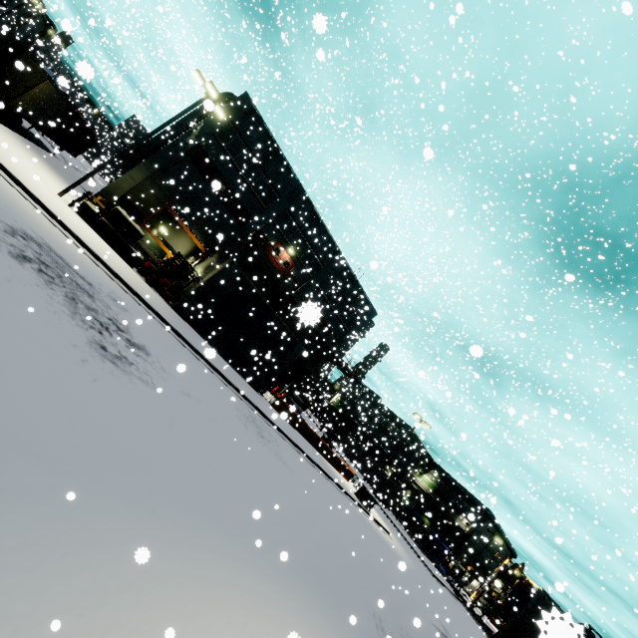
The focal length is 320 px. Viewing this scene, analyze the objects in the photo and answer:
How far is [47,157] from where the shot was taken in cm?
2317

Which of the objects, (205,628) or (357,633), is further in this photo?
(357,633)

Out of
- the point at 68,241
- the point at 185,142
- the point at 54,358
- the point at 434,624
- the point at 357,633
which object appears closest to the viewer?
the point at 54,358

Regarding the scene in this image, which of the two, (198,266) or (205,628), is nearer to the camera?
(205,628)

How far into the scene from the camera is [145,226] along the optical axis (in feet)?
77.3

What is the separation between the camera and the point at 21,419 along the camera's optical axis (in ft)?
14.6

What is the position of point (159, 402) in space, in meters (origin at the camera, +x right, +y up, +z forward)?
(-4.38, -2.28, 8.73)

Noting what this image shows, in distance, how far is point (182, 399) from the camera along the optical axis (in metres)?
10.5

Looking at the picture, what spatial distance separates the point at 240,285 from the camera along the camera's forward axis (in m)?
21.8

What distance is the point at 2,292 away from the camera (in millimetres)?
6336

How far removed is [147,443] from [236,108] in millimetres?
27323

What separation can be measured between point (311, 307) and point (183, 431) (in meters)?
8.10

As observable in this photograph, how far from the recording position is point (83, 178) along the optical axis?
653 inches

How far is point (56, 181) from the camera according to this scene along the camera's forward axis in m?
18.8

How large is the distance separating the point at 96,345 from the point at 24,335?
2219 millimetres

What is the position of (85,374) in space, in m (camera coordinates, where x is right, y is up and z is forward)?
(-4.88, -1.15, 6.66)

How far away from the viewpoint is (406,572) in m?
22.4

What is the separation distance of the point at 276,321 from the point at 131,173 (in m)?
15.4

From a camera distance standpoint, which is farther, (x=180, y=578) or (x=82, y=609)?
(x=180, y=578)

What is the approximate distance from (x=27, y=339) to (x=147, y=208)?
22.6m

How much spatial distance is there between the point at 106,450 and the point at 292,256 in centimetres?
2719

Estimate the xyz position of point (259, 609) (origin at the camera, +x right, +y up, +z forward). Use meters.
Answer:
(-1.07, -5.25, 5.77)

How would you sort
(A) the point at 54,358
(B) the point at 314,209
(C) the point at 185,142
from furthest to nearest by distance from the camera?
(B) the point at 314,209
(C) the point at 185,142
(A) the point at 54,358
